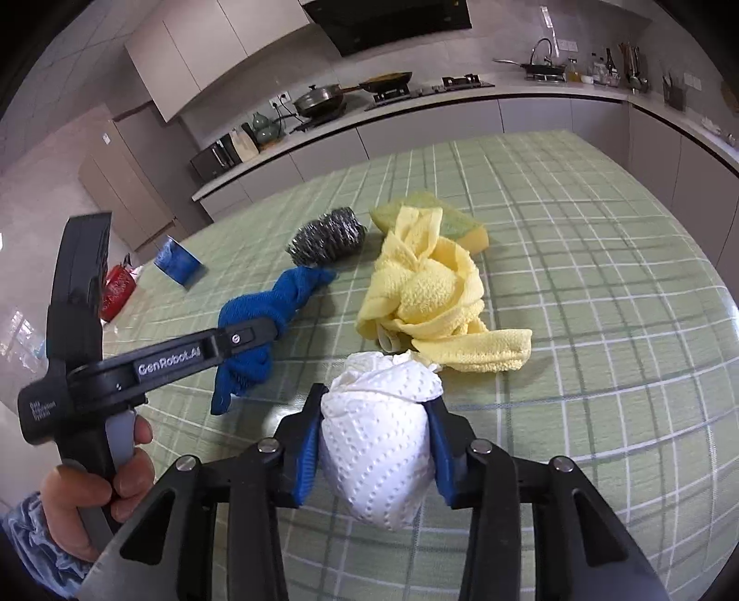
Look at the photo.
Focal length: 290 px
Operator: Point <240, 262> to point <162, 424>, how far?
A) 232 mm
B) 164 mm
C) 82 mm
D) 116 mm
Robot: A)
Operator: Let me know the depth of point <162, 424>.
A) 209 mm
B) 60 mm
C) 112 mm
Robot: A)
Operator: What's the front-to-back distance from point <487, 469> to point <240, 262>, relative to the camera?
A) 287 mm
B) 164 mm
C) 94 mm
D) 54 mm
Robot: A)
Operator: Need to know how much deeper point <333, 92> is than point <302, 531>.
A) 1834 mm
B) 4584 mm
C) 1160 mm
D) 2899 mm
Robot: C)
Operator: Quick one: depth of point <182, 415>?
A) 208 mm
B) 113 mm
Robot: A)
